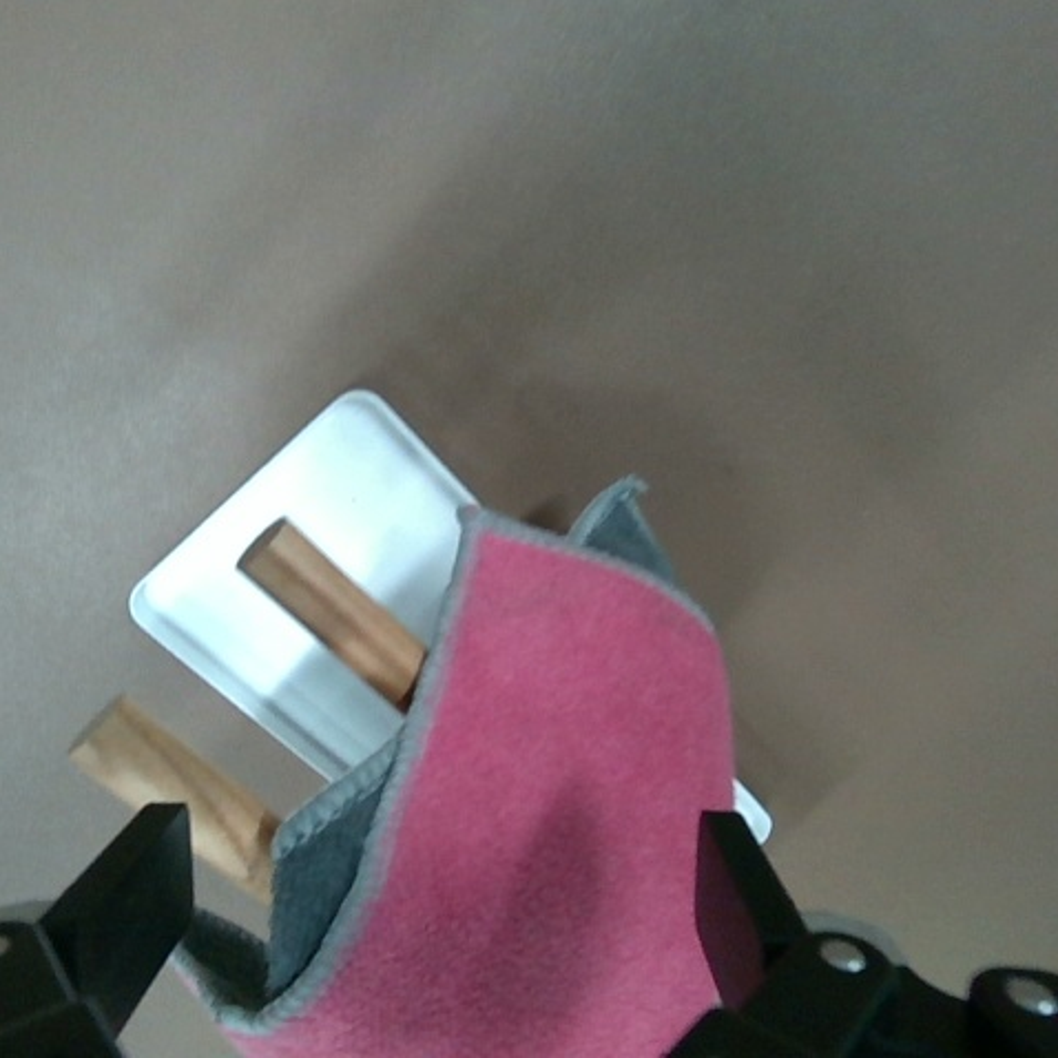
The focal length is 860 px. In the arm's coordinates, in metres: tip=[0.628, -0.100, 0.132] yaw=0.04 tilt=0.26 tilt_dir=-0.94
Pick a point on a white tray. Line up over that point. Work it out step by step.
White tray: at (364, 488)
Where the gripper would land: (446, 860)
Gap right in the picture ≈ -0.013 m
Gap up in the picture ≈ 0.043 m
Picture right, in the arm's axes = (cos(yaw), sin(yaw)) = (cos(0.04), sin(0.04)) = (0.999, 0.040)
Picture up, in the arm's axes = (-sin(yaw), cos(yaw)) = (-0.040, 0.999)
Move = gap right × picture right + gap up × picture up = -0.013 × (0.999, 0.040) + 0.043 × (-0.040, 0.999) = (-0.015, 0.042) m
New position = tip + move = (0.628, -0.100) + (-0.015, 0.042) = (0.613, -0.058) m
Distance to move = √((-0.015)² + 0.042²) = 0.045 m
Lined up already (within 0.02 m)? 0.045 ≥ 0.02, so no
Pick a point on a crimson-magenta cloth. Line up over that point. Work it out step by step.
Crimson-magenta cloth: at (516, 919)
Where the gripper would land: (446, 860)
Gap right in the picture ≈ 0.014 m
Gap up in the picture ≈ -0.013 m
Picture right, in the arm's axes = (cos(yaw), sin(yaw)) = (cos(0.04), sin(0.04)) = (0.999, 0.040)
Picture up, in the arm's axes = (-sin(yaw), cos(yaw)) = (-0.040, 0.999)
Move = gap right × picture right + gap up × picture up = 0.014 × (0.999, 0.040) + (-0.013) × (-0.040, 0.999) = (0.015, -0.012) m
New position = tip + move = (0.628, -0.100) + (0.015, -0.012) = (0.643, -0.112) m
Distance to move = √(0.015² + (-0.012)²) = 0.019 m
Lined up already (within 0.02 m)? 0.019 < 0.02, so yes
